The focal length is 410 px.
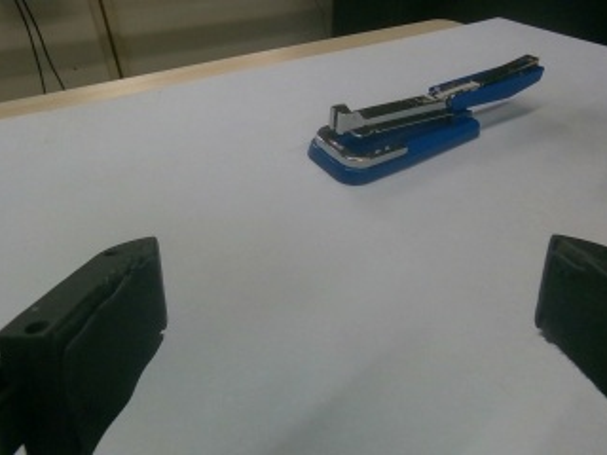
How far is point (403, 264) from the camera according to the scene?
0.214m

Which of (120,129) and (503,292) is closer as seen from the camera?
(503,292)

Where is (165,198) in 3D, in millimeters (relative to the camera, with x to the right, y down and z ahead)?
(-85, -18, 255)

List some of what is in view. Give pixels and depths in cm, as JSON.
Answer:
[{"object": "stapler", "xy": [422, 124], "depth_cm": 29.4}]

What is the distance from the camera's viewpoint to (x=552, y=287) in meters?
0.086

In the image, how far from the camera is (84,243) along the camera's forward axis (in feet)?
0.734

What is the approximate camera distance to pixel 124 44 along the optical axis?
132.9 centimetres

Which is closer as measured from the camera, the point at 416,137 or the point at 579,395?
the point at 579,395

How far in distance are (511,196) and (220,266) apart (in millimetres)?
187

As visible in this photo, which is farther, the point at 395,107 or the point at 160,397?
the point at 395,107

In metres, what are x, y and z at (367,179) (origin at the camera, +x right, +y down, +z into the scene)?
(0.041, -0.031, 0.266)

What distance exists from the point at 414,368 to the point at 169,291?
4.64 inches

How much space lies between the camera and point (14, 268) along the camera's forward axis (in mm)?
209

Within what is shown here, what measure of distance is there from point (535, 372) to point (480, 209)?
0.358ft

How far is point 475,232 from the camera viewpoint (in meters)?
0.235

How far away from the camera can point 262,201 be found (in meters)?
0.254

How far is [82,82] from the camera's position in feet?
4.263

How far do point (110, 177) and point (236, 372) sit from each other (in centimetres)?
17.1
